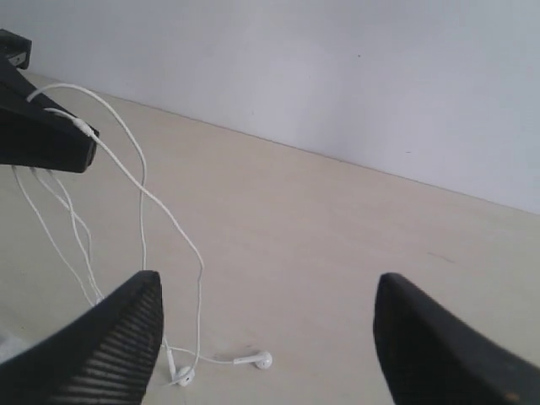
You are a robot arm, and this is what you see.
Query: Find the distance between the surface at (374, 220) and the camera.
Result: 0.539 meters
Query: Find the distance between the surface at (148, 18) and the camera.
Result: 0.657 meters
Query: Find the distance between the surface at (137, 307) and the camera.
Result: 0.097 meters
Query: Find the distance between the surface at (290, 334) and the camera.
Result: 0.405 meters
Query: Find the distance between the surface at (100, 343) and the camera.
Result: 0.079 meters
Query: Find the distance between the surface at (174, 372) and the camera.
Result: 0.371 meters
